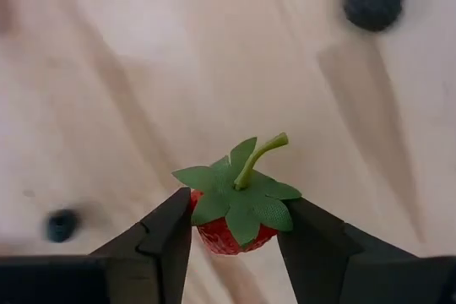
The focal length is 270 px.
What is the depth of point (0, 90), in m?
0.122
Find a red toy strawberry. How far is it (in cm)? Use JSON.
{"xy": [240, 210], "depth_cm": 9.1}
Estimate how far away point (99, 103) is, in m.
0.125
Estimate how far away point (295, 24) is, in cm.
12.6
